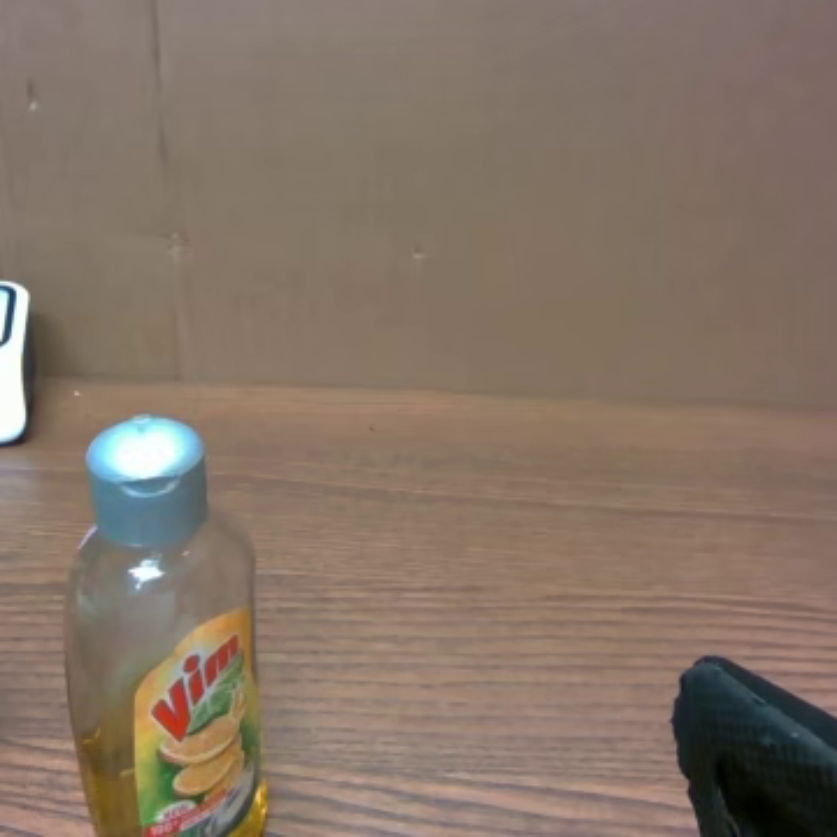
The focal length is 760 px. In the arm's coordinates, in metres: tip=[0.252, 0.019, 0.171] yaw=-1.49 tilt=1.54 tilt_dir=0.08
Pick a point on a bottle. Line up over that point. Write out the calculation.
Bottle: pixel (161, 635)
Spot straight below the gripper: below the picture
Offset right in the picture ≈ -0.041 m
Offset up in the picture ≈ 0.088 m
Picture right, in the arm's axes = (cos(yaw), sin(yaw)) = (cos(-1.49), sin(-1.49)) = (0.081, -0.997)
Picture up, in the arm's axes = (-sin(yaw), cos(yaw)) = (0.997, 0.081)
Move = offset right × picture right + offset up × picture up = -0.041 × (0.081, -0.997) + 0.088 × (0.997, 0.081) = (0.084, 0.048) m
Target = tip + move = (0.252, 0.019) + (0.084, 0.048) = (0.336, 0.067) m
Distance to move = √(0.084² + 0.048²) = 0.097 m
Lined up to begin with (within 0.02 m)? 0.097 ≥ 0.02, so no
